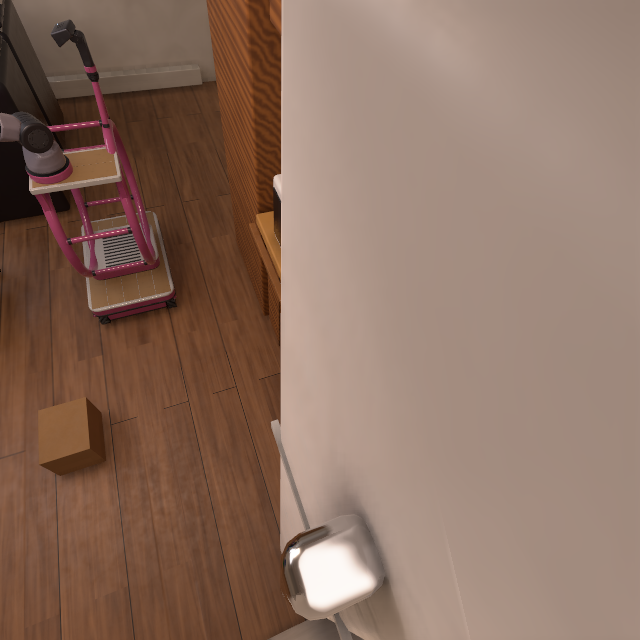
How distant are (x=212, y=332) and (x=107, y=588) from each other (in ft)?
4.575

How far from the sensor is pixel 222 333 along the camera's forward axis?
2.584 m

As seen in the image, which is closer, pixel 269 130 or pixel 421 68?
pixel 421 68

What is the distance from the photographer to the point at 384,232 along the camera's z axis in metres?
0.111

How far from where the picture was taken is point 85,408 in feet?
6.624

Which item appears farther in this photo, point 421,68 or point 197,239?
point 197,239

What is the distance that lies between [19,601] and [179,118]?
384.4 cm

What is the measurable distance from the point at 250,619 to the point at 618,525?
2.175m

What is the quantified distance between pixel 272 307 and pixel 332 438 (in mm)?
2169

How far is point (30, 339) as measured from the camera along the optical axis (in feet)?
8.034

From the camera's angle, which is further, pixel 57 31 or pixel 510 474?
pixel 57 31

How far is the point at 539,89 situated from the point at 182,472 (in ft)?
7.617

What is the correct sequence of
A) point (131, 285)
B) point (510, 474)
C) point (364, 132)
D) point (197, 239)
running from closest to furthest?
point (510, 474), point (364, 132), point (131, 285), point (197, 239)

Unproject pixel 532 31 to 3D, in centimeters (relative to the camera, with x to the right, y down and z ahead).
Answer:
(3.3, -4.5, 6.3)

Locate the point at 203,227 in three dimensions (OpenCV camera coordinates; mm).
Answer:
(-901, -715, 3100)

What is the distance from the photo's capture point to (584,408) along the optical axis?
64mm

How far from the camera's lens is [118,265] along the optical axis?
8.148ft

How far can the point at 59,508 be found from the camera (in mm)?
1956

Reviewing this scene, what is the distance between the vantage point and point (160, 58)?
400.2cm

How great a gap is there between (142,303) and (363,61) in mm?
2623

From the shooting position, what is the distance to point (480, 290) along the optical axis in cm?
8.0

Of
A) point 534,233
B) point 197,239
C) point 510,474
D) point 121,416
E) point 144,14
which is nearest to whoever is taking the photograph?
point 534,233

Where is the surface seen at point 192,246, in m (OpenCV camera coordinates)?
(-0.948, -0.547, 2.981)
